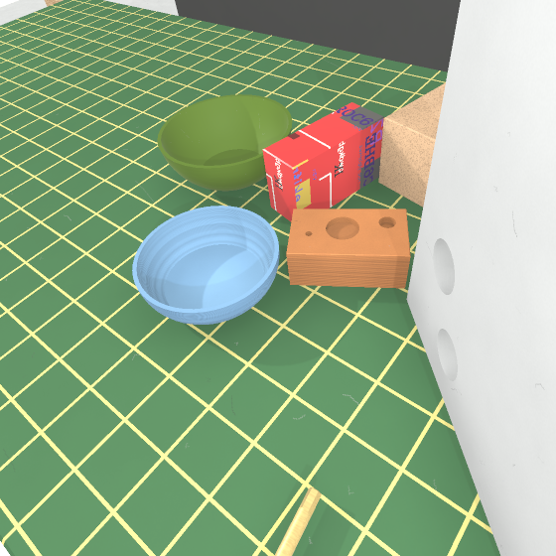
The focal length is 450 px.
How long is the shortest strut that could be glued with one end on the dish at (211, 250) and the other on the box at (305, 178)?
~3.0 cm.
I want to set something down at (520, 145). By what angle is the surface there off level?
~90°.
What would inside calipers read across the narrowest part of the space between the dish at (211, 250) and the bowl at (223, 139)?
~2.8 cm.
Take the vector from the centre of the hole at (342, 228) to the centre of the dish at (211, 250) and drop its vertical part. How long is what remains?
~9.0 cm.
